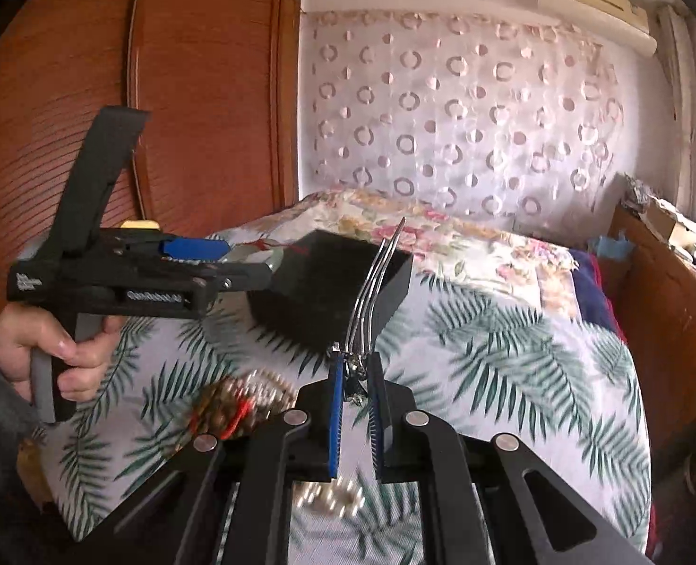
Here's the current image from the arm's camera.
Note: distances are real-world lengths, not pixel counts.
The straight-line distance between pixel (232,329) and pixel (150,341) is 4.0 inches.
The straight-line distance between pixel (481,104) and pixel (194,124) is 66.1 inches.
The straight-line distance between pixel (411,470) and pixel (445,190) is 82.4 inches.
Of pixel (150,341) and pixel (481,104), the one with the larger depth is pixel (481,104).
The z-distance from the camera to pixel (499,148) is 62.9 inches.
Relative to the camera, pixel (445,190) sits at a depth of 75.6 inches.
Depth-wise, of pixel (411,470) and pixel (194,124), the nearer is pixel (411,470).
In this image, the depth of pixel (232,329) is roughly 11.4 inches.
